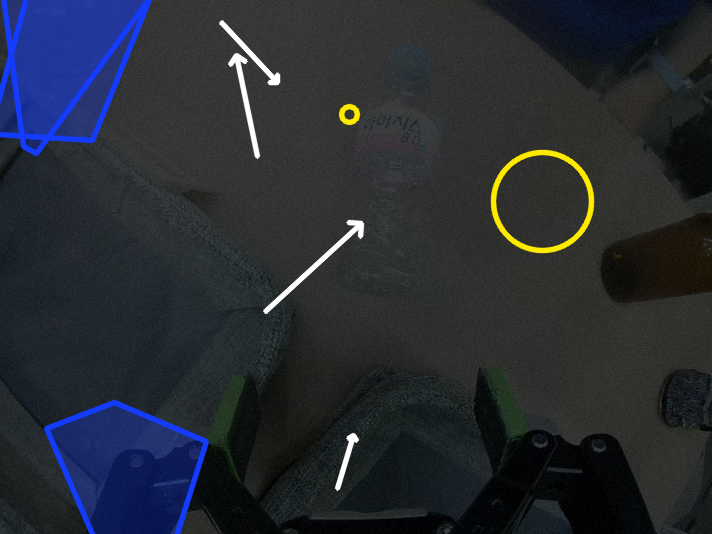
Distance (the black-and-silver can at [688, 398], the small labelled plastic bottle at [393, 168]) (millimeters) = 335
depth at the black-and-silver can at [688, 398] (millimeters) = 265
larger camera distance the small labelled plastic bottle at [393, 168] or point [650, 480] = point [650, 480]
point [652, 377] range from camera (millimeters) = 293
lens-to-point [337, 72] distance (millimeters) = 283
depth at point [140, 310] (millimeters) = 236
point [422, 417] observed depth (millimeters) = 243
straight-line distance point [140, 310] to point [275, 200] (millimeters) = 116
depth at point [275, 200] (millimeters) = 264
